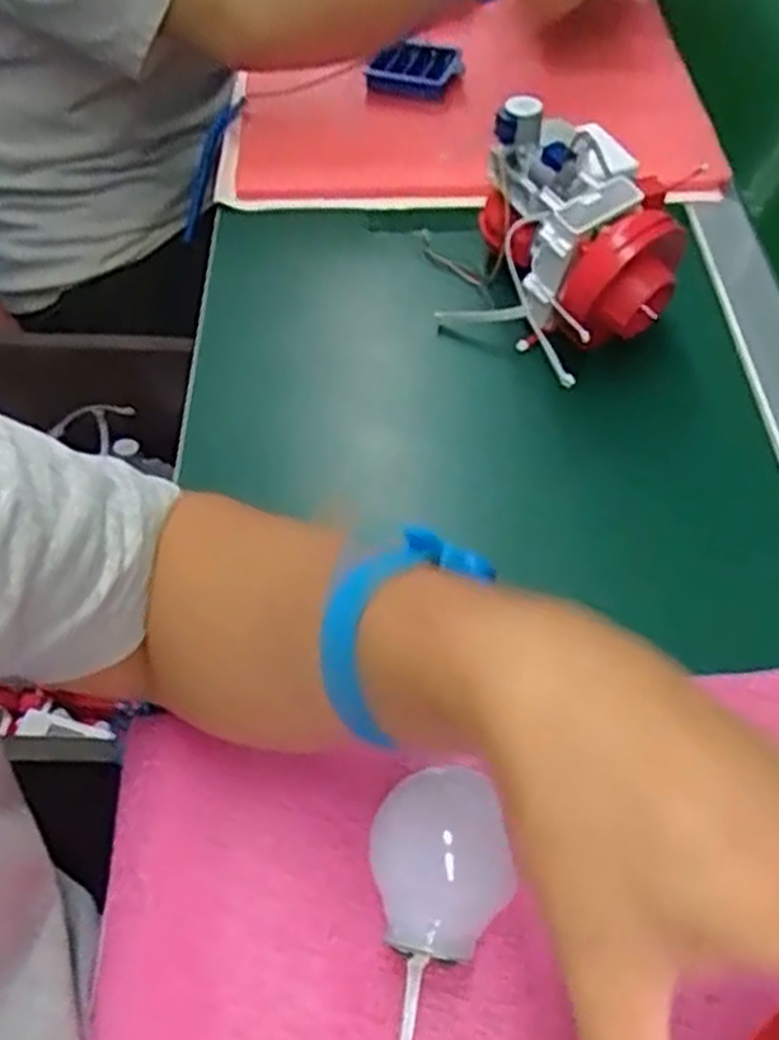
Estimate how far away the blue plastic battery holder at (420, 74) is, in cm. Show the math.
Endpoints: (369, 63), (461, 77)
True span ≈ 7.3 cm
Span in pixels = √((461 − 369)² + (77 − 63)²) = 93 px
Focal length ≈ 910 px
Depth = focal length × true span / span in pixels = 910 × 7.3 / 93 = 71.4 cm
